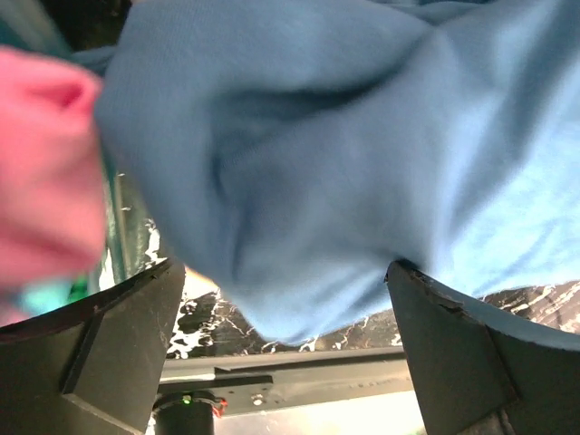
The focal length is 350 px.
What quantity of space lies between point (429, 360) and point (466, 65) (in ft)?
0.305

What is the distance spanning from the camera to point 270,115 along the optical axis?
0.349ft

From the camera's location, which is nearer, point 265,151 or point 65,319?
point 65,319

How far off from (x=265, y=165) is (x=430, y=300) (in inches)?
2.54

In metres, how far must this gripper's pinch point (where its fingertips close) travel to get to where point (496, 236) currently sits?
0.116

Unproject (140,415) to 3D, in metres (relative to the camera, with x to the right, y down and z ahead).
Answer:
(-0.047, 0.061, 0.109)

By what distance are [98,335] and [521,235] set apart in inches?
7.94

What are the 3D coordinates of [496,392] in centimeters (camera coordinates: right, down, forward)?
(4.2, 3.5, 7.2)

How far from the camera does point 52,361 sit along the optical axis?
69 mm

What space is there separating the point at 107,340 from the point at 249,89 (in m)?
0.076

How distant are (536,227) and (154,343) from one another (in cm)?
19.4

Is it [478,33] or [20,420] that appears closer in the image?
[20,420]

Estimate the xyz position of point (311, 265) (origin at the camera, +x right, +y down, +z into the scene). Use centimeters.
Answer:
(0.7, 1.7, 13.1)

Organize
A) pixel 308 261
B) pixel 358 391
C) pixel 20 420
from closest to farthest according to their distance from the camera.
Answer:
pixel 20 420 → pixel 308 261 → pixel 358 391

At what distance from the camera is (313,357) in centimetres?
41.3

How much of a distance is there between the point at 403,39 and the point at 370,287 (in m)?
0.097

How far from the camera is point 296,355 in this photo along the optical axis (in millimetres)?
399

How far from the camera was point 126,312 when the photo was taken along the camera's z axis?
9.9 centimetres

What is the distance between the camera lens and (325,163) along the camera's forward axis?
0.356 feet

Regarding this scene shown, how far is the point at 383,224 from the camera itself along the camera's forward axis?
0.126m

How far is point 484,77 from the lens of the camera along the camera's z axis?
11.4 cm

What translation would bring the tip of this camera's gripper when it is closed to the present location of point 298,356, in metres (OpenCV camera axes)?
(0.010, 0.135, 0.252)

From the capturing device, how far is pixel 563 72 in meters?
0.117

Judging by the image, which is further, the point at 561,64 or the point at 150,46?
the point at 561,64

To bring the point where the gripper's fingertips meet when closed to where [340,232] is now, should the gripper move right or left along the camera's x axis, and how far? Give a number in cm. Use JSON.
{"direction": "right", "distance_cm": 1.9}

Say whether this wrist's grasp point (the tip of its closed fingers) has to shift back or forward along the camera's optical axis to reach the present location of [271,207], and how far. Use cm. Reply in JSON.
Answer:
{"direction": "back", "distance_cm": 3.7}

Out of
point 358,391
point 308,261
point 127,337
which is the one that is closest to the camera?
point 127,337
